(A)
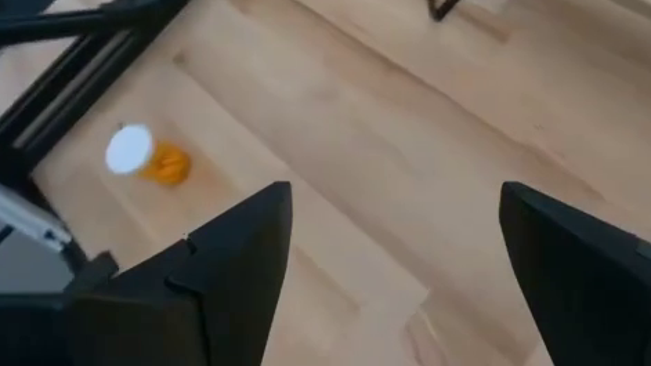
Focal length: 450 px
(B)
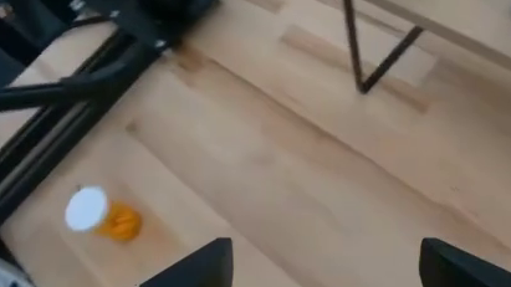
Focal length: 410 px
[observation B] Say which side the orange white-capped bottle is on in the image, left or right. left
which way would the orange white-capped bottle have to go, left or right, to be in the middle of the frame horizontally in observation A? right
